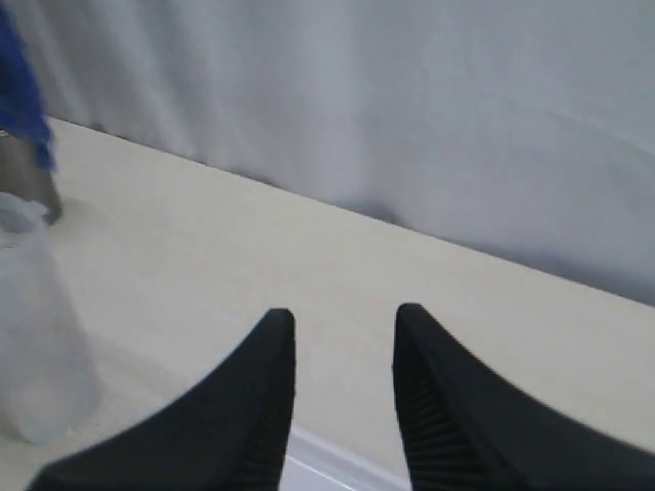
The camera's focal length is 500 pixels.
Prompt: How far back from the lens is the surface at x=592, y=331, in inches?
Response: around 19.8 inches

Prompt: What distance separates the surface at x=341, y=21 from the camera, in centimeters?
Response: around 53.5 centimeters

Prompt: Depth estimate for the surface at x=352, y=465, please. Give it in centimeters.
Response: around 36.9 centimeters

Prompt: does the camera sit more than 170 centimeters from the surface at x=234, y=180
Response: no

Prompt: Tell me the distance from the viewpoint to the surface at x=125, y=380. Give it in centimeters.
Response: around 43.9 centimeters

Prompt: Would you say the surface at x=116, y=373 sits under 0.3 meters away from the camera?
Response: no

